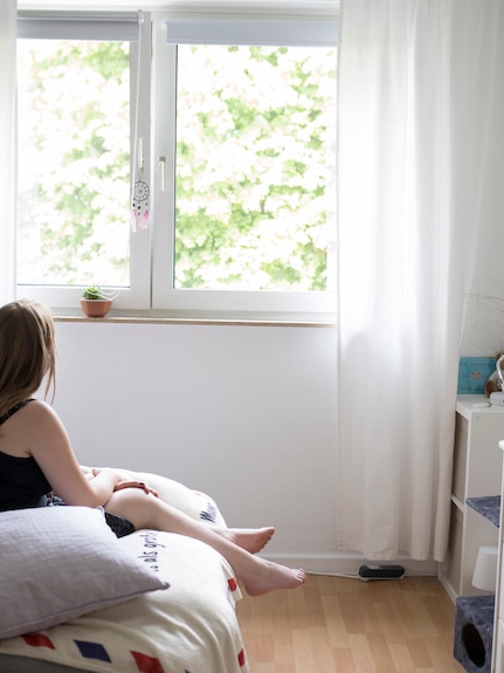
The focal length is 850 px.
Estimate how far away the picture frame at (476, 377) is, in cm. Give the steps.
Endpoints: (458, 372), (494, 372)
Real span ≈ 13.2 cm
Apparent span = 494 - 458 = 36 px
Distance = focal length * real span / apparent span = 850 * 13.2 / 36 = 311.7 cm
